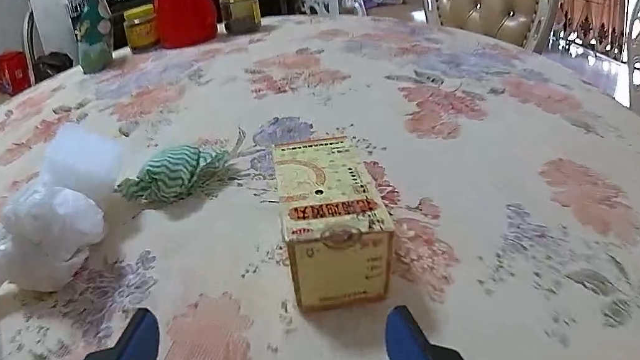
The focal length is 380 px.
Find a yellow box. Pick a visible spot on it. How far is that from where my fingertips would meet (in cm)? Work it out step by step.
Where the fingertips would meet: pixel (276, 322), depth ~ 12.9 cm
Yellow box: pixel (337, 230), depth ~ 17.0 cm
Forward = object depth - fingertip depth = 17.0 - 12.9 = 4.1 cm
Right of the fingertips ~ 2.8 cm
Down from the fingertips ~ -3.1 cm
Straight-line distance = sqrt(forward**2 + right**2 + down**2) = sqrt(4.1**2 + 2.8**2 + (-3.1)**2) = 5.9 cm
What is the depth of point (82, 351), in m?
0.192
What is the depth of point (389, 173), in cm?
29.2
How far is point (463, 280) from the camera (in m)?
0.198
